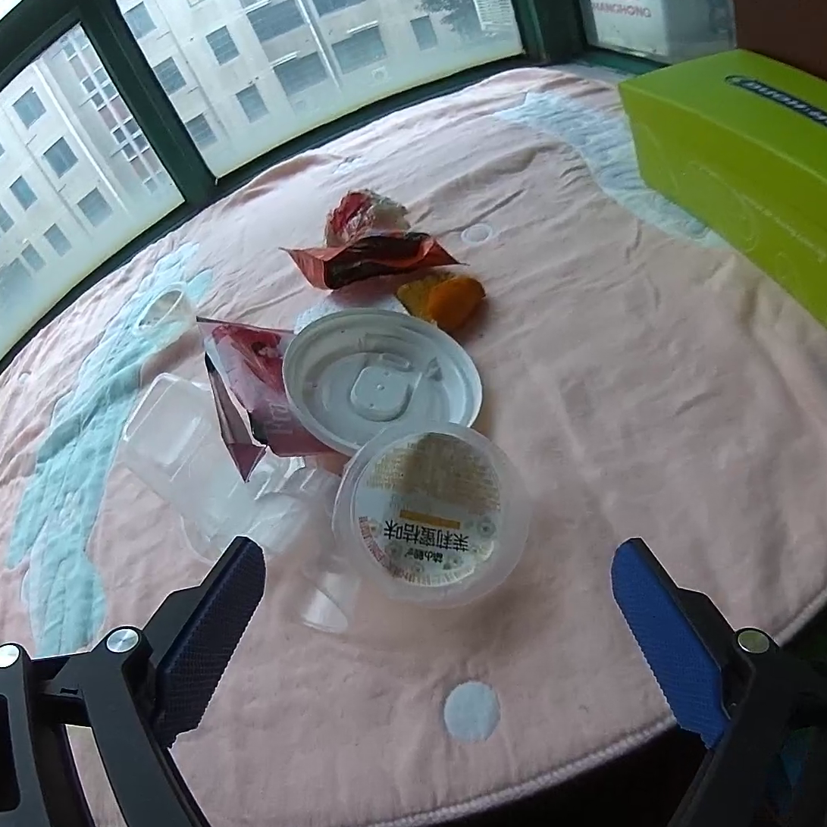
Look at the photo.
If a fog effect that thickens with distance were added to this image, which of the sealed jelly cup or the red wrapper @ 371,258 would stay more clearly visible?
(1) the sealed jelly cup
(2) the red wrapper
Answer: (1)
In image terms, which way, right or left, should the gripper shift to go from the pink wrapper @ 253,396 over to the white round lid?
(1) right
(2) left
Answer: (1)
